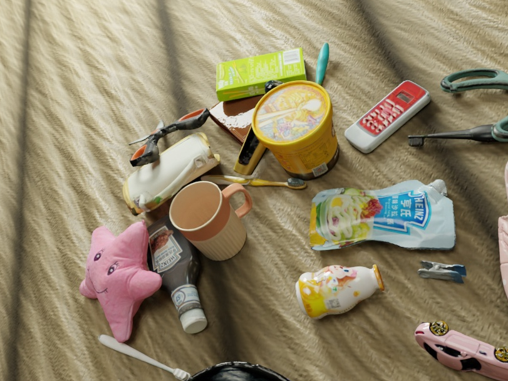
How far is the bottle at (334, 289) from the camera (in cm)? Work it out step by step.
Opposite edges: (297, 300), (381, 276)
True span across the line of sight: about 11.3 cm
Apparent span = sqrt((381 - 297)^2 + (300 - 276)^2) = 87 px
Focal length: about 570 px
Depth = focal length * true span / apparent span = 570 * 11.3 / 87 = 74.0 cm
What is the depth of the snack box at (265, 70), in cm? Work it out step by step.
Opposite edges: (215, 84), (305, 67)
True span across the line of sight: about 15.9 cm
Apparent span = sqrt((305 - 215)^2 + (84 - 67)^2) = 92 px
Depth = focal length * true span / apparent span = 570 * 15.9 / 92 = 98.5 cm
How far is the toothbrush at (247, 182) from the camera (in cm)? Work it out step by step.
Opposite edges: (200, 179), (306, 184)
True span across the line of sight: about 17.0 cm
Apparent span = sqrt((306 - 200)^2 + (184 - 179)^2) = 106 px
Depth = focal length * true span / apparent span = 570 * 17.0 / 106 = 91.4 cm
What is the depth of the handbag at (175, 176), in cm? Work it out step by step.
Opposite edges: (125, 202), (209, 144)
True span across the line of sight: about 16.3 cm
Apparent span = sqrt((209 - 125)^2 + (202 - 144)^2) = 102 px
Depth = focal length * true span / apparent span = 570 * 16.3 / 102 = 91.1 cm
